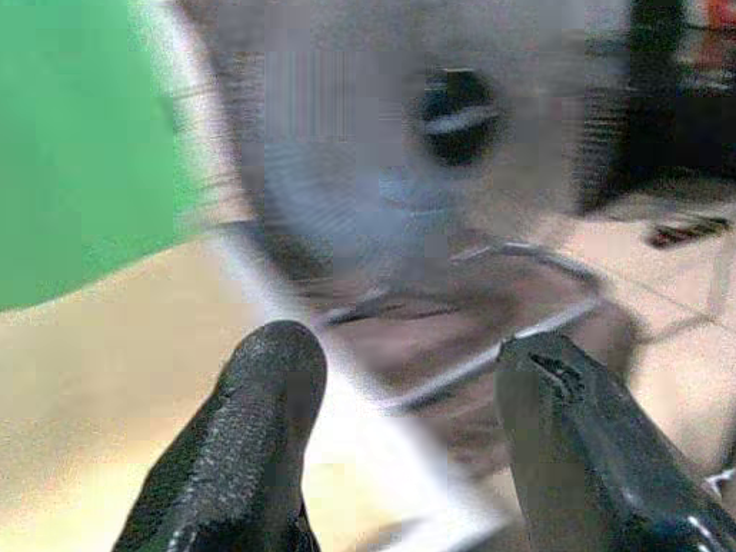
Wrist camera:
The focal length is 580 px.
Of the pair point x=89, y=291 and point x=589, y=505, the one farther out is point x=89, y=291.
The photo places point x=247, y=99 at a depth of 58.4 cm.
Between point x=273, y=146 and point x=302, y=348, the nearer to the camera turns out to be point x=302, y=348.
The camera sees point x=589, y=429 at a depth of 6.7 cm.
The estimated depth of point x=266, y=139 from the camera is 59.8 cm.
Point x=266, y=139 and point x=247, y=99 are 4.2 cm apart.
